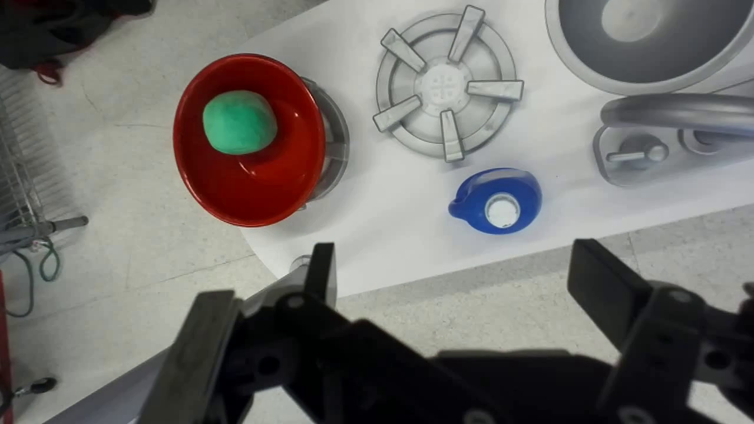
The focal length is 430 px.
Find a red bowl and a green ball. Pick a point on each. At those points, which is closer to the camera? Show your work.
Red bowl: pixel (252, 187), depth ≈ 45.7 cm
Green ball: pixel (239, 121), depth ≈ 39.6 cm
Comparison: 39.6 < 45.7
Closer to the camera: green ball
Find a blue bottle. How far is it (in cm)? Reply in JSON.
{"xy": [496, 204], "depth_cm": 29.3}
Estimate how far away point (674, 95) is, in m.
0.234
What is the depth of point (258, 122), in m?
0.404
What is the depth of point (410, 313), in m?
0.917
